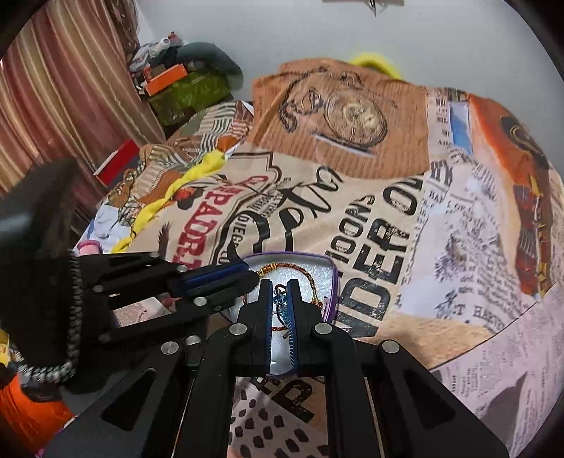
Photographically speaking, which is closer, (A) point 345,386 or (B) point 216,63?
(A) point 345,386

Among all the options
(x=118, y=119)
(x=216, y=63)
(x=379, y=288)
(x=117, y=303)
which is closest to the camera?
(x=117, y=303)

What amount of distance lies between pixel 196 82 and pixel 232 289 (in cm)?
152.4

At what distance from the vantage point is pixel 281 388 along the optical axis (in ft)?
0.46

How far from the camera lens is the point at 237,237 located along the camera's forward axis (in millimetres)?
230

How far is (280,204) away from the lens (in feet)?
0.90

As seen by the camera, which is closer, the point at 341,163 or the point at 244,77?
the point at 341,163

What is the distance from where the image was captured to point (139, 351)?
0.261ft

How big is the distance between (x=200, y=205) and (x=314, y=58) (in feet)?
1.67

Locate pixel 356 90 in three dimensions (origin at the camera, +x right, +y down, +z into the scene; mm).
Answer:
(173, -305, 367)

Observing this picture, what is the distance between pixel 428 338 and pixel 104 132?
6.361 ft

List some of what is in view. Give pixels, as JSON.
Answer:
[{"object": "blue bead", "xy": [279, 299]}]

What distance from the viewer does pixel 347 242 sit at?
191 mm

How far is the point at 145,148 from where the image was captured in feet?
2.61

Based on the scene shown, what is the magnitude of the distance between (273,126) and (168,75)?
1159 mm

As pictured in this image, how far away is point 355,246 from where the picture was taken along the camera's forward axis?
18.7 centimetres

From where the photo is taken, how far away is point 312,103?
35.9cm

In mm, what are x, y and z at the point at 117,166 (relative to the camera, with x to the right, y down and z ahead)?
(-810, -344, 864)
